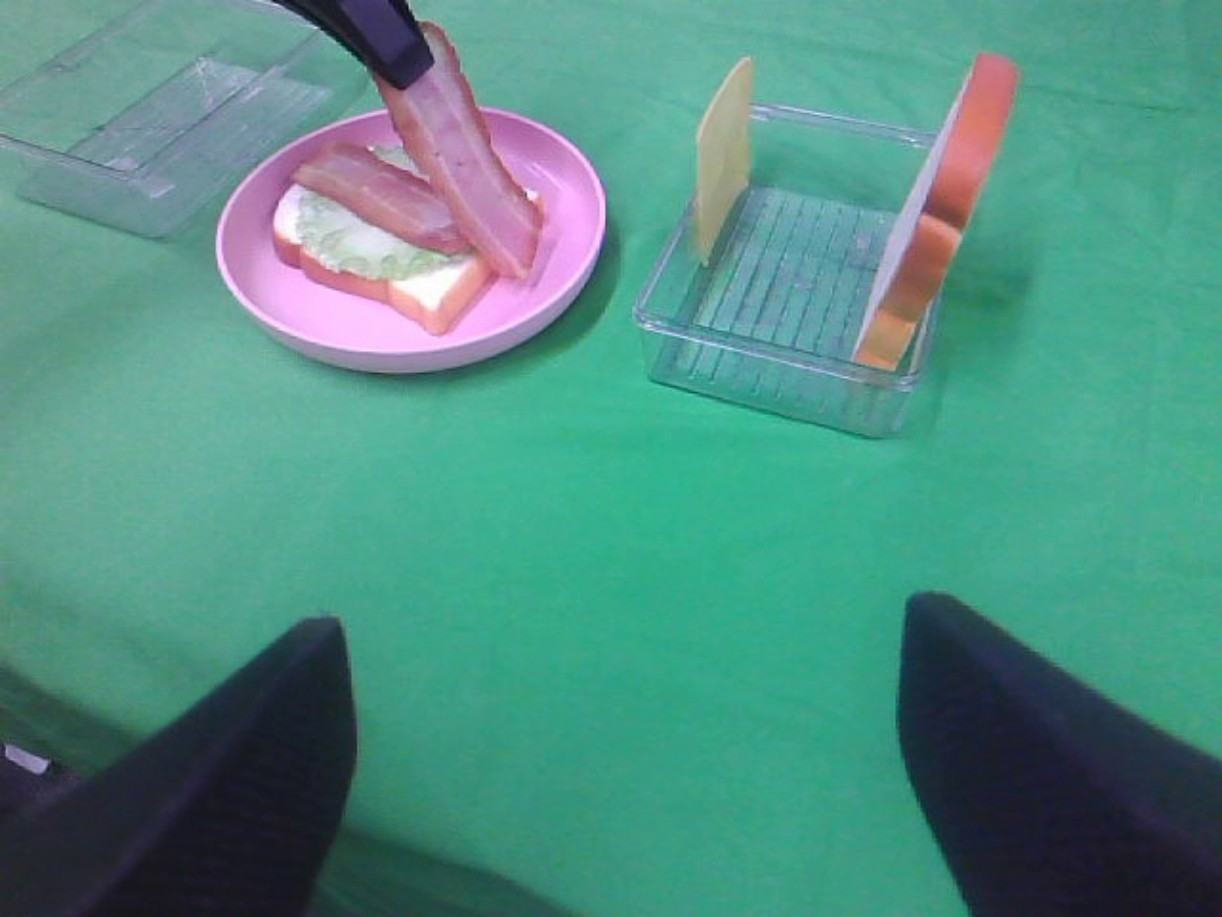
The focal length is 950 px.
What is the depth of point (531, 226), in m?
0.51
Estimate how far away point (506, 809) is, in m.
0.34
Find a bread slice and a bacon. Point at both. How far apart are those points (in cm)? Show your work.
Bread slice: pixel (434, 297), depth ≈ 48.6 cm
Bacon: pixel (440, 123), depth ≈ 44.0 cm
Gap across the image ≈ 7.4 cm
Depth gap = 48.6 − 44.0 = 4.6 cm
Distance = √(gap across the image² + depth gap²) = √(7.4² + 4.6²) = 8.7 cm
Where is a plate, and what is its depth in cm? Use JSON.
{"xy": [340, 329], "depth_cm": 49.9}
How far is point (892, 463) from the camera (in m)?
0.44
